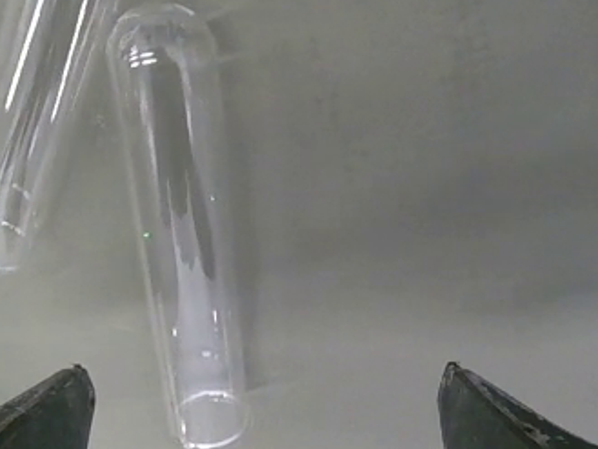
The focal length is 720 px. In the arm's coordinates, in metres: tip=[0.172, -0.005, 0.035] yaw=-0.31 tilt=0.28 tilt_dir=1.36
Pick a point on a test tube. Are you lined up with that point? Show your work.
Test tube: at (162, 49)
Spot straight below the gripper: (268, 313)
Offset right in the picture ≈ -0.021 m
Offset up in the picture ≈ 0.062 m
Picture right, in the arm's axes = (cos(yaw), sin(yaw)) = (cos(-0.31), sin(-0.31)) = (0.952, -0.305)
Picture up, in the arm's axes = (-sin(yaw), cos(yaw)) = (0.305, 0.952)
Move = offset right × picture right + offset up × picture up = -0.021 × (0.952, -0.305) + 0.062 × (0.305, 0.952) = (-0.001, 0.065) m
Target = tip + move = (0.172, -0.005) + (-0.001, 0.065) = (0.171, 0.060) m
Distance to move = √((-0.001)² + 0.065²) = 0.065 m
Lined up (within 0.02 m)? 0.065 ≥ 0.02, so no
